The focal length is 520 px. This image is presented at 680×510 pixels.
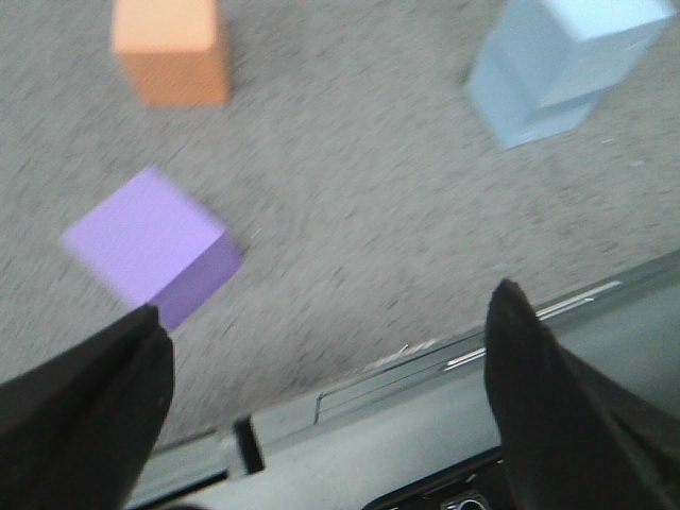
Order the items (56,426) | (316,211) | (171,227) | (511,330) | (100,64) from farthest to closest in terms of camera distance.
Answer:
1. (100,64)
2. (316,211)
3. (171,227)
4. (511,330)
5. (56,426)

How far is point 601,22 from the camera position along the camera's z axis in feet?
0.885

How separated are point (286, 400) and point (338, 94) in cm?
21.7

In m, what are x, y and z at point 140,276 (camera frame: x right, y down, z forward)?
(-0.100, 0.023, 0.261)

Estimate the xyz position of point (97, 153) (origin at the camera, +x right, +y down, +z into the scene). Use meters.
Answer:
(-0.164, -0.052, 0.354)

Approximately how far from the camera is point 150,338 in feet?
0.309

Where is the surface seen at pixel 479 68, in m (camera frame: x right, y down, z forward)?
(0.096, -0.113, 0.364)

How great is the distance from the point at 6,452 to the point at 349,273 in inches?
10.72

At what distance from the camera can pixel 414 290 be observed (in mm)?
327

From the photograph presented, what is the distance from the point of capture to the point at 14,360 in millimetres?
299

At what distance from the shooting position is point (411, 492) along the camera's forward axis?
98.5cm

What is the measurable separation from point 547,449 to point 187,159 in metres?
0.316

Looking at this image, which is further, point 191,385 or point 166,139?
point 166,139

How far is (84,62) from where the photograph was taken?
384 mm

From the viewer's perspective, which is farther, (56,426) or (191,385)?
(191,385)

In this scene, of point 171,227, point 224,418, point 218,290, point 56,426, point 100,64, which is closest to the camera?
point 56,426

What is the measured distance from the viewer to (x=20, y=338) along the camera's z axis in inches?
11.95

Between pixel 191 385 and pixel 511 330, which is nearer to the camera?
pixel 511 330

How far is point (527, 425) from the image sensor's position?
89 mm

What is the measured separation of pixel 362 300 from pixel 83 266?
173 mm

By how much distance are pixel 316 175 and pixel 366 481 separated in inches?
35.46

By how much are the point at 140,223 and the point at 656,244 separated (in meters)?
0.323

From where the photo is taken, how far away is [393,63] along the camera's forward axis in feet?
1.305
